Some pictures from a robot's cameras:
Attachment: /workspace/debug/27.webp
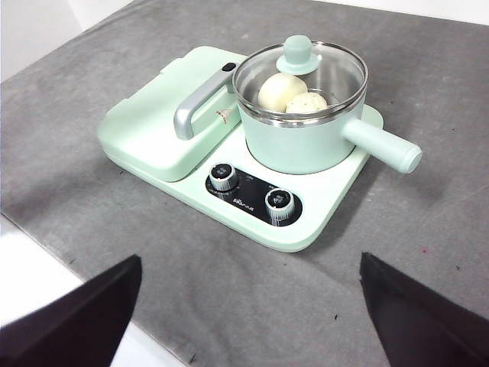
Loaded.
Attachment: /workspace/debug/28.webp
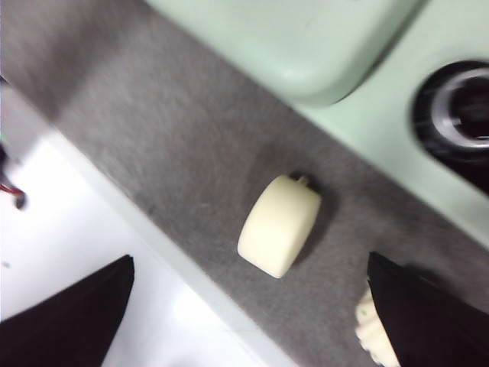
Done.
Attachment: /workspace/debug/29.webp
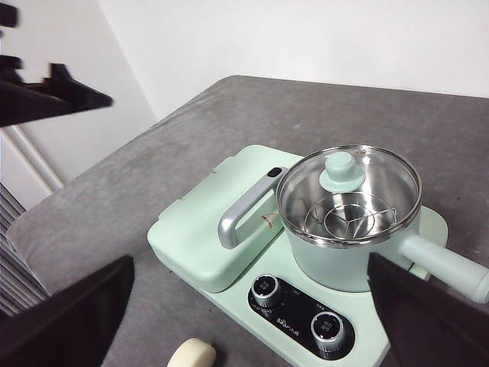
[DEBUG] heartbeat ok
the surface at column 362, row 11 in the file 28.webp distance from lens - 6 in
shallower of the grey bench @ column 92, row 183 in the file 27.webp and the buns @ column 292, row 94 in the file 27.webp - the buns
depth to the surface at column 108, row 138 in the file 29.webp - 59 in
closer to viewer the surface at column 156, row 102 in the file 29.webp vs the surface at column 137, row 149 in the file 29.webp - the surface at column 137, row 149 in the file 29.webp
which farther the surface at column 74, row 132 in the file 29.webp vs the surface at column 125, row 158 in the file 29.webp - the surface at column 74, row 132 in the file 29.webp
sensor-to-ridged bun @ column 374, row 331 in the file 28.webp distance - 8 in
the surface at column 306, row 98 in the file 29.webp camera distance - 34 in
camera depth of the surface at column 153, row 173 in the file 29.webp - 31 in
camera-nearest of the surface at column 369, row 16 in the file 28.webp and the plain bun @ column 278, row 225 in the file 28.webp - the surface at column 369, row 16 in the file 28.webp
